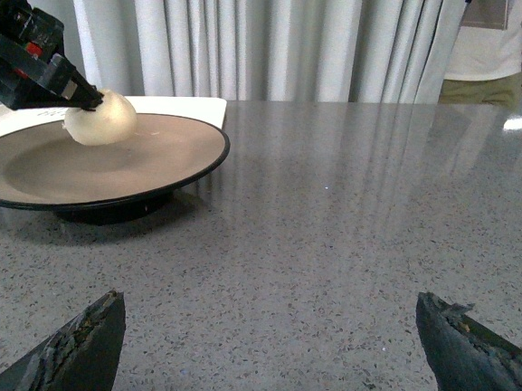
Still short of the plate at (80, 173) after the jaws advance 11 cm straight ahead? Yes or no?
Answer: Yes
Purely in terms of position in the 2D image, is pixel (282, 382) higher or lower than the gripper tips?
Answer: Lower
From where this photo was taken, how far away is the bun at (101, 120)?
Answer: 34.1 cm
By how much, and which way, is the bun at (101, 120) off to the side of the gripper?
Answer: 13.3 cm to the left
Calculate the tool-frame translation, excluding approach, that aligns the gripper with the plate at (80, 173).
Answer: 16.4 cm to the left, then 7.0 cm down
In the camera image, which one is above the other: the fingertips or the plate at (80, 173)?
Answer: The plate at (80, 173)
